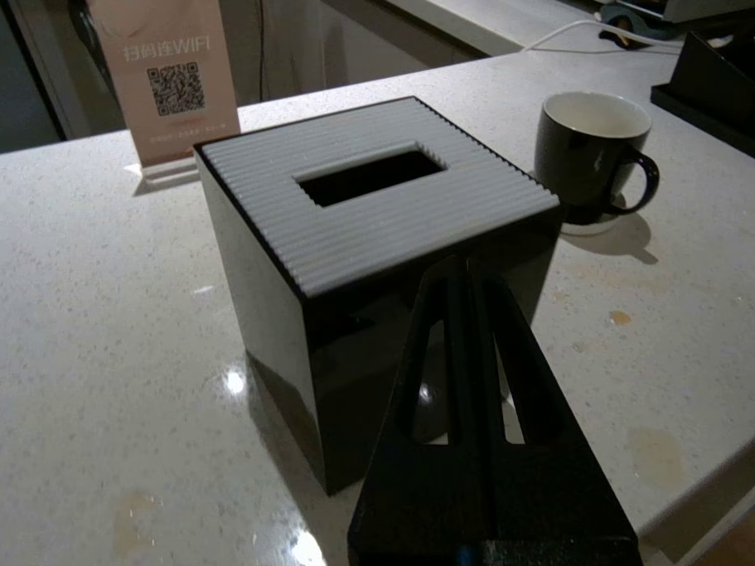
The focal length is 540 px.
Side to side, the width of the cup is about 85 mm.
